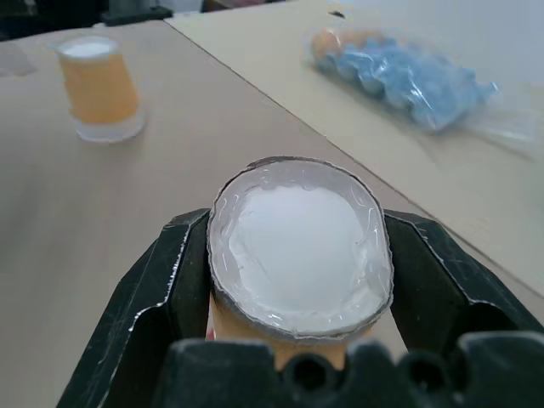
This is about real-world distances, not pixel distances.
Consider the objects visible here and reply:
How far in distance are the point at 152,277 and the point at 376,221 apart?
6.0 centimetres

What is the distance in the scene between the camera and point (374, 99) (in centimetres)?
46.7

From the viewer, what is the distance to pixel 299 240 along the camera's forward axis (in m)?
0.091

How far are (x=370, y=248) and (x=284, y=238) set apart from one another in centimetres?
2.3

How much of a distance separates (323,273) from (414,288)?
0.021 meters

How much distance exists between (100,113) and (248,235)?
309mm

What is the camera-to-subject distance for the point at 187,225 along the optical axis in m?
0.083

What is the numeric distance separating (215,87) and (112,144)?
0.175 m

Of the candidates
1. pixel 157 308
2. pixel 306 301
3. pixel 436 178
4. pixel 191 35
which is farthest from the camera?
pixel 191 35

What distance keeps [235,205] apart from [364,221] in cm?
3.7

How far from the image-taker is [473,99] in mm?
443

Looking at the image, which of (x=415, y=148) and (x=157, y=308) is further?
(x=415, y=148)

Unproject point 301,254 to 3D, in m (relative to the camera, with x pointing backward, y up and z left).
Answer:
(-0.088, -0.014, -0.009)

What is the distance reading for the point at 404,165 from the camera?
0.365 meters

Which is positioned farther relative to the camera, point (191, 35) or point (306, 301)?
point (191, 35)

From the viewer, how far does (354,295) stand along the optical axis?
0.263ft

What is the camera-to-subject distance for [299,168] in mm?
107

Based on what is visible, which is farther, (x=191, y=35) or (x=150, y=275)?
(x=191, y=35)

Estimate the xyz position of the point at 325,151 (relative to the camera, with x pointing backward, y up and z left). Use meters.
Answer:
(-0.370, 0.057, -0.064)

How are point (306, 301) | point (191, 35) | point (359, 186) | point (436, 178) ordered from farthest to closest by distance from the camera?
point (191, 35), point (436, 178), point (359, 186), point (306, 301)

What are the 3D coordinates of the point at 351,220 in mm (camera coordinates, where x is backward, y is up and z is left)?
(-94, -5, -24)

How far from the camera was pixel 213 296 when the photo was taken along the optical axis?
0.089 metres

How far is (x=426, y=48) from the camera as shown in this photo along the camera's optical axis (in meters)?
0.590
